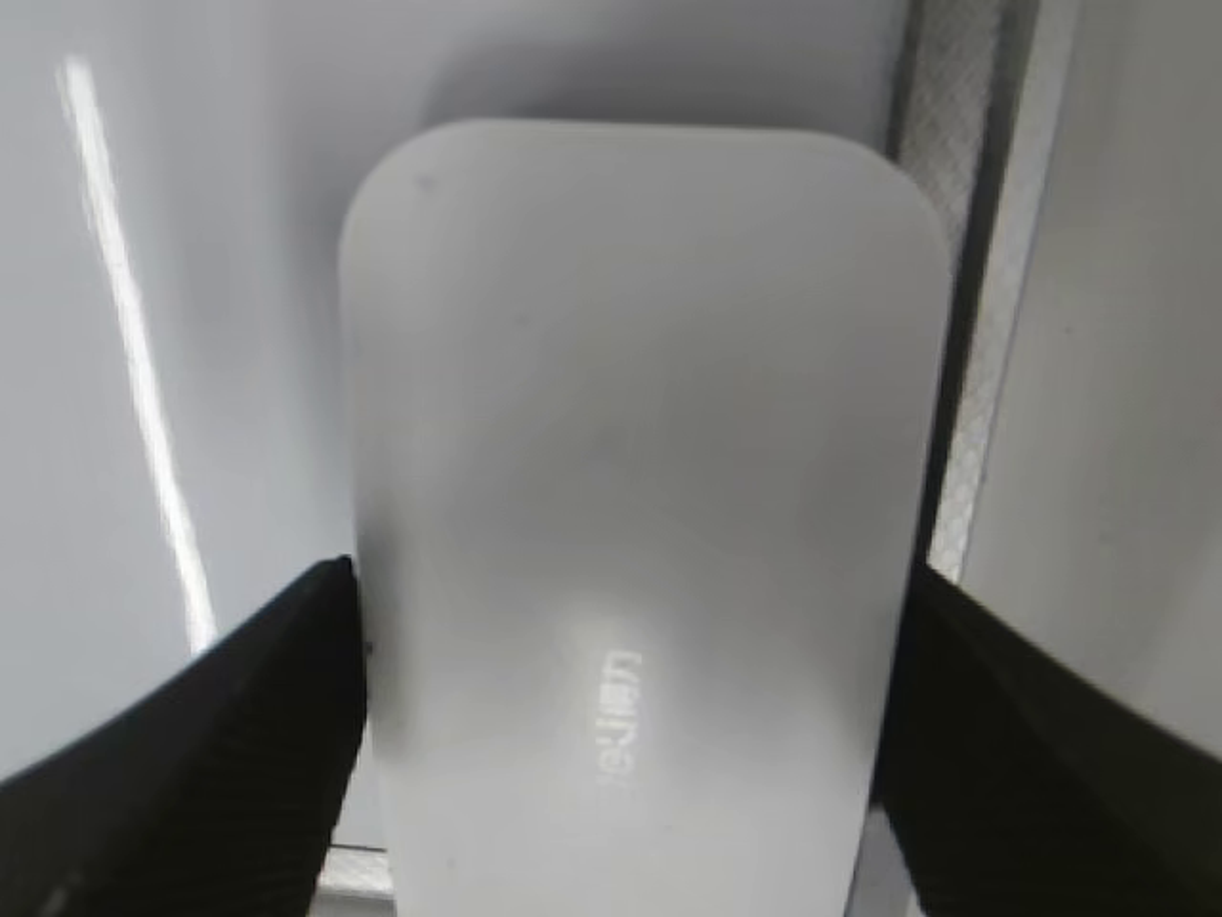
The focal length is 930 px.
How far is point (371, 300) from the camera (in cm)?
9.1
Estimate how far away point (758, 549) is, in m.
0.10
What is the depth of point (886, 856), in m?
0.16
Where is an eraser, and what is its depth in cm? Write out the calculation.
Position in the image: (631, 440)
Edge pixels: (356, 518), (915, 518)
Apparent size = 915 - 356 = 559 px
Physical size: about 6.0 cm
Distance = focal length * physical size / apparent size = 930 * 6.0 / 559 = 10.0 cm
